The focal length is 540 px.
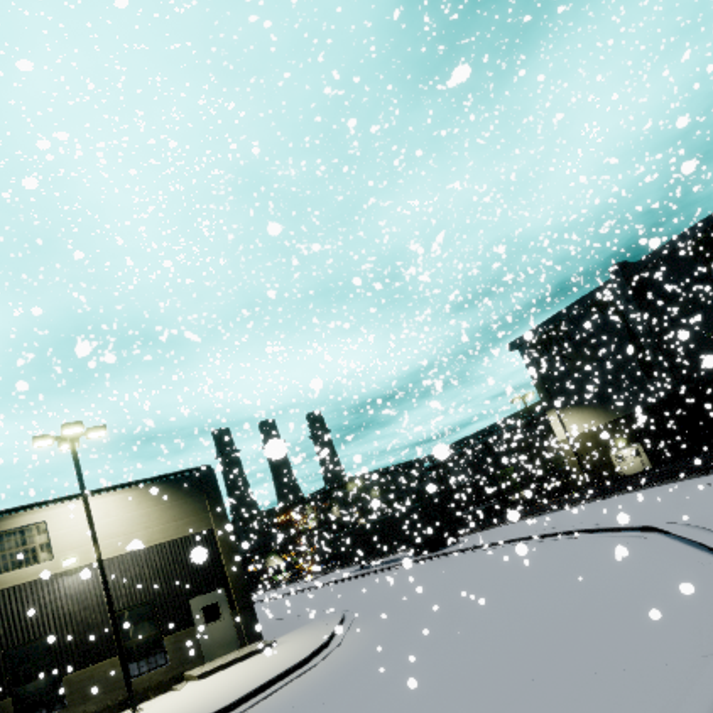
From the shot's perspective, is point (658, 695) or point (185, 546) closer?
point (658, 695)

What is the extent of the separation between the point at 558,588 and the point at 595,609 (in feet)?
10.5

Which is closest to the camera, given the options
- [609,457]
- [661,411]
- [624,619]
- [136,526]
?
[624,619]

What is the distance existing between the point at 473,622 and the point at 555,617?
9.19 feet

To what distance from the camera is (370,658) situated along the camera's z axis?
1368 cm

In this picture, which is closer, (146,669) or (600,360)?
(146,669)

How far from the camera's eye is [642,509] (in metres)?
21.9

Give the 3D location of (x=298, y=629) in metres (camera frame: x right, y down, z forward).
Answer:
(-2.52, 11.86, 22.05)

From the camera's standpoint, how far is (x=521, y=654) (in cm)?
982

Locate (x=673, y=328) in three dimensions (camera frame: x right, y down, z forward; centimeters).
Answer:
(2476, -180, 4307)

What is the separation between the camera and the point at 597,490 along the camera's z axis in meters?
41.2

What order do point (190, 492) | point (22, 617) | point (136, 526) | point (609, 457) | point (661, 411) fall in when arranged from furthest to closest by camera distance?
point (609, 457) → point (661, 411) → point (190, 492) → point (136, 526) → point (22, 617)

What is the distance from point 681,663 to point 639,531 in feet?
40.6

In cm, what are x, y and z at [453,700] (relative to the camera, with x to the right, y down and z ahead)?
(165, 591, 864)

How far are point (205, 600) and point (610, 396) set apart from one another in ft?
129

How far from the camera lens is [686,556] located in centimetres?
1288

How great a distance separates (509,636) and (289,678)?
262 inches

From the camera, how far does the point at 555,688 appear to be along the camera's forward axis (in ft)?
25.4

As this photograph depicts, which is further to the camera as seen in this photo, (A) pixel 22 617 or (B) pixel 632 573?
(A) pixel 22 617

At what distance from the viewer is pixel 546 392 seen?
52110 millimetres

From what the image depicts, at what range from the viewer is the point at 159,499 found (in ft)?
71.7

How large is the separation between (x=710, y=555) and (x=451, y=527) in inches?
1081

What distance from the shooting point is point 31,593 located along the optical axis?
1820cm
